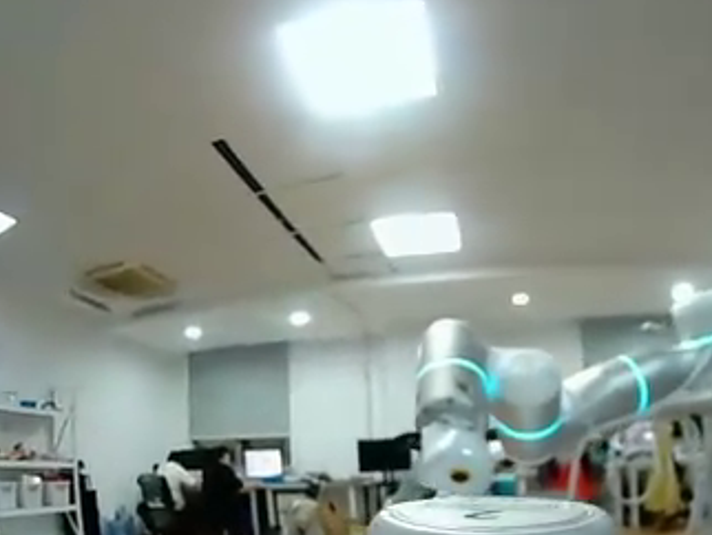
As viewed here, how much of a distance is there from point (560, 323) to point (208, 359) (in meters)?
4.161

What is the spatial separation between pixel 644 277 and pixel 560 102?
2.663m

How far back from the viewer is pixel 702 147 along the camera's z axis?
85.26 inches

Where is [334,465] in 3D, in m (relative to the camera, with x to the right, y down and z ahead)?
(-0.299, 2.078, 4.738)

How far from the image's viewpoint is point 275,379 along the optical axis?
521.6 cm

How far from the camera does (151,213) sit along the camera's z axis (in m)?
3.046

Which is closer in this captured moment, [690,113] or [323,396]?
[690,113]

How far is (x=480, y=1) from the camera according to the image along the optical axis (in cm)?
162.9

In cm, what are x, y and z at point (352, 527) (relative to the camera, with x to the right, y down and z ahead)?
(-13.8, 226.8, 374.1)

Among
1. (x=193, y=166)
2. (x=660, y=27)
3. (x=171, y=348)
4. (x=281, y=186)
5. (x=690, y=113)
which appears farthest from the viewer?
(x=171, y=348)

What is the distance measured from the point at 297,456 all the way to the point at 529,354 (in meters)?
4.718

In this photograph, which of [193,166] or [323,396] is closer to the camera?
[193,166]

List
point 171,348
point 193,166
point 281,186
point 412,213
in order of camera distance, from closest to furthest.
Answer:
point 193,166 → point 281,186 → point 412,213 → point 171,348

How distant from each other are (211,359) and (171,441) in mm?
1106

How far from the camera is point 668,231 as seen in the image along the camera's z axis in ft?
10.332

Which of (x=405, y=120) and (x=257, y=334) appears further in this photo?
(x=257, y=334)

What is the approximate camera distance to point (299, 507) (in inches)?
133.77

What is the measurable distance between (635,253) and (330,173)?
2.671 meters

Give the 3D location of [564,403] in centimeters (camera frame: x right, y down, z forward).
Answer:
(30.8, 20.0, 62.4)

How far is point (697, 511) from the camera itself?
152.8cm

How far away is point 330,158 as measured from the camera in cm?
266.1

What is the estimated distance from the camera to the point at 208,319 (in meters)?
4.775

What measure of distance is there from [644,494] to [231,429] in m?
4.682
